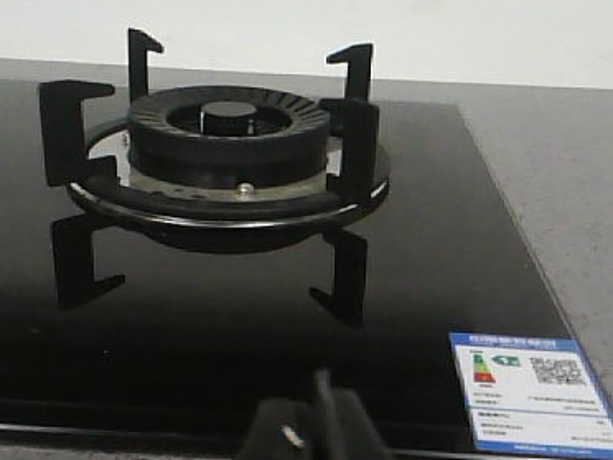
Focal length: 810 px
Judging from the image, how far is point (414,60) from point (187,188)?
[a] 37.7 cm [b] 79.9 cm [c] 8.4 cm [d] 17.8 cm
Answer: [a] 37.7 cm
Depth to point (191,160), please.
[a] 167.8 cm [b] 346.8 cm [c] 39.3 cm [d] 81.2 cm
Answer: [c] 39.3 cm
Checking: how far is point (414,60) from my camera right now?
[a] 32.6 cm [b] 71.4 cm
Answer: [b] 71.4 cm
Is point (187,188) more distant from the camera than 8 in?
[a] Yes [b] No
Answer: [a] Yes
